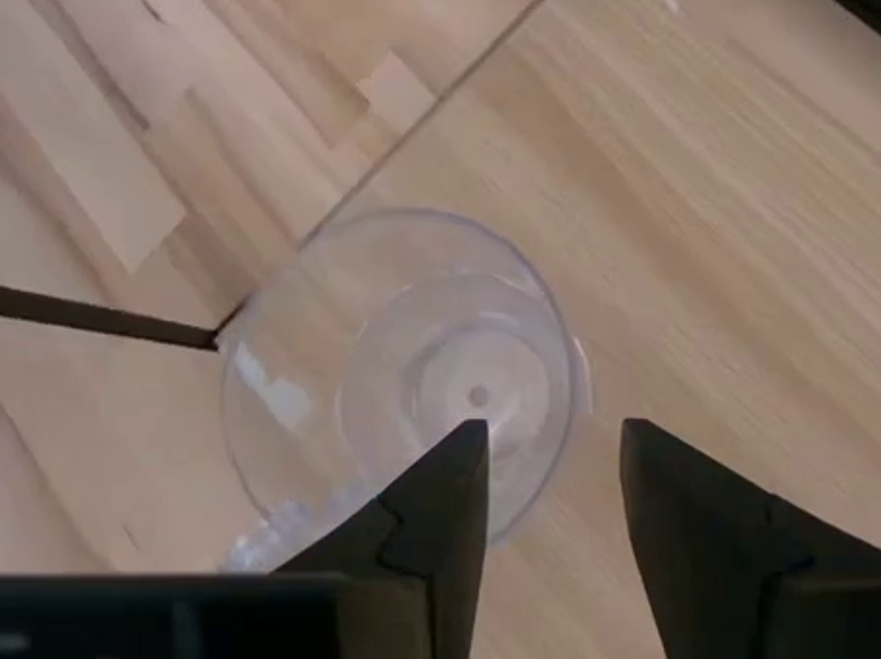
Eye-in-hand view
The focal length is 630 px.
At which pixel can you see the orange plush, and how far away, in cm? I can't tell, because I don't see any orange plush.
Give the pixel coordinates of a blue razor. I can't see the blue razor here.
